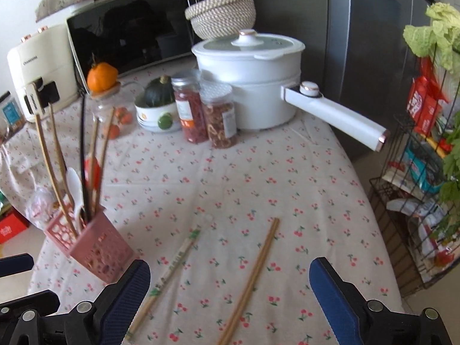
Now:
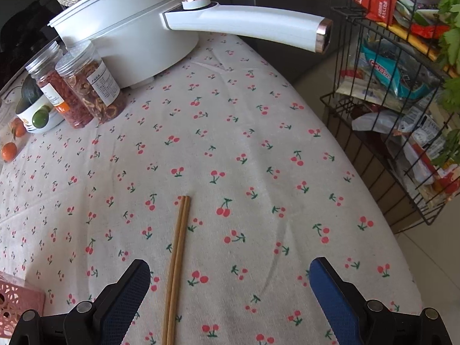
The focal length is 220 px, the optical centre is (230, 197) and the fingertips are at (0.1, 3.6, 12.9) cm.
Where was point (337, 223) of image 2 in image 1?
[362, 257]
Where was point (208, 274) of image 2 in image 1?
[281, 266]
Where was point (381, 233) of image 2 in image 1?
[387, 270]
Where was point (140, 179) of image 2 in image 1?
[245, 199]
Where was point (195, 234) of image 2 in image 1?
[278, 242]
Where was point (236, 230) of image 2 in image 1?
[304, 246]
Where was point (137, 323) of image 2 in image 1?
[221, 287]
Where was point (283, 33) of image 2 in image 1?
[359, 134]
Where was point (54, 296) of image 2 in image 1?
[144, 255]
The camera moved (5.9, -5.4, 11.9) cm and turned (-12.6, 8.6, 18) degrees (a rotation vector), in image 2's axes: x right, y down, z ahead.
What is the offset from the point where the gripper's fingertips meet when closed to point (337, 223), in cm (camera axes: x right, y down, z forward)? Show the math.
Same point in image 1: (362, 257)
Lens distortion: large, but it mostly cancels out here
With the camera's turn undone = (362, 257) rotated by (12.6, -8.6, -18) degrees = (323, 171)
Parallax in y = 171 - 223 = -52 px
Pixels from centre = 171 - 197 = -26 px
Depth = (focal length * move down - pixels from centre * move ahead) / parallax = (220 * (-5.4) - (-26) * 11.9) / (-52) = (-1188 - (-309.4)) / (-52) = -878.6 / (-52) = 16.9 cm
Right of the camera ≈ 9.0 cm
Down from the camera ≈ 2.2 cm
Offset = (right, down, depth) - fingertips = (9.0, 2.2, 16.9) - (0.1, 3.6, 12.9) = (8.9, -1.4, 4.0) cm
Between the fingers? no
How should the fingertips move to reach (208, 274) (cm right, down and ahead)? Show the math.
Same point in image 1: (281, 266)
Lens distortion: small
With the camera's turn undone = (281, 266) rotated by (12.6, -8.6, -18) degrees = (257, 202)
Parallax in y = 202 - 274 = -72 px
Pixels from centre = 202 - 197 = 5 px
Depth = (focal length * move down - pixels from centre * move ahead) / parallax = (220 * (-5.4) - 5 * 11.9) / (-72) = (-1188 - 59.5) / (-72) = -1247.5 / (-72) = 17.3 cm
Right of the camera ≈ -1.9 cm
Down from the camera ≈ 6.4 cm
Offset = (right, down, depth) - fingertips = (-1.9, 6.4, 17.3) - (0.1, 3.6, 12.9) = (-2.0, 2.8, 4.4) cm
Between the fingers? no
